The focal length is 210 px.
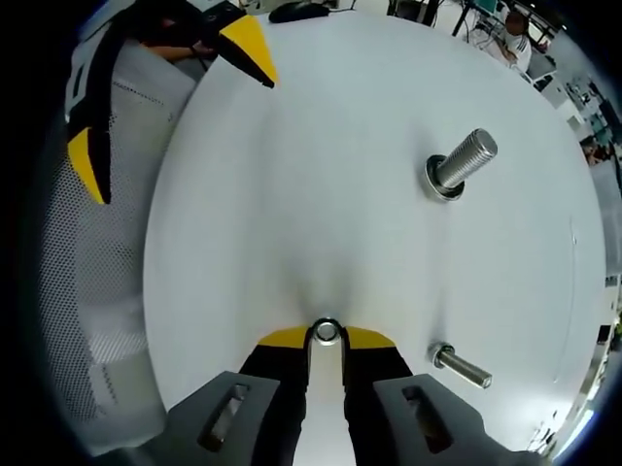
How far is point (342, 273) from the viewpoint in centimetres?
12.6

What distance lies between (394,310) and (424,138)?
0.139 m

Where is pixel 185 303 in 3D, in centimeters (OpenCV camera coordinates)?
(-9.8, 4.9, 12.4)

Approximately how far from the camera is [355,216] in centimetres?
13.2

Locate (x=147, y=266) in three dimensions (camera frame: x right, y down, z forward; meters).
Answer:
(-0.145, 0.025, 0.129)

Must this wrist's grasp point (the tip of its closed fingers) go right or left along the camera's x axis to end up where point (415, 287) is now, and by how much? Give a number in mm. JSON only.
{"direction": "right", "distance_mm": 60}

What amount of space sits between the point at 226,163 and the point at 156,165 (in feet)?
0.291

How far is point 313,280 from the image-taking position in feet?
0.411

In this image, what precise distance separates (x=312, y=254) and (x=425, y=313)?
87 mm

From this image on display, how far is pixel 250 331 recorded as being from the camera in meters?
0.120

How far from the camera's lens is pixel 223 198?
13.6 cm

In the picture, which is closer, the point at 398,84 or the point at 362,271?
the point at 362,271

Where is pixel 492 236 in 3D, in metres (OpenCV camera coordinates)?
(0.146, -0.001, 0.128)

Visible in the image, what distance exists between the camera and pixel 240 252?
0.129 metres

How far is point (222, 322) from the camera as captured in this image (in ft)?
0.398

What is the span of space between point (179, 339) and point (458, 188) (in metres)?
0.235

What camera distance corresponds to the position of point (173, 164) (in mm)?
144

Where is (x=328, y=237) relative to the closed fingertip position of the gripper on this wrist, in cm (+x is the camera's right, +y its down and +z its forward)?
(0.2, -6.2, 0.4)

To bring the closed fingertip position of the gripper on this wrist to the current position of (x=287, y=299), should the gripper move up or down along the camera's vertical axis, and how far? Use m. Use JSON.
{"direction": "up", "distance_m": 0.023}

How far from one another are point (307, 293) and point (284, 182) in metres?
0.076

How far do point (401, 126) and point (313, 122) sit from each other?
2.92 inches

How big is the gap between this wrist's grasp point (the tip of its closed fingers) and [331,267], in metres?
0.043

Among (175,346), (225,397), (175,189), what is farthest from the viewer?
(175,189)

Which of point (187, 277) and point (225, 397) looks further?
point (187, 277)

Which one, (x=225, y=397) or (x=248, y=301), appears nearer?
(x=225, y=397)

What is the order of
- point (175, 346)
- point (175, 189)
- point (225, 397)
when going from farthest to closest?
point (175, 189)
point (175, 346)
point (225, 397)

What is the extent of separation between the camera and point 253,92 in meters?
0.155
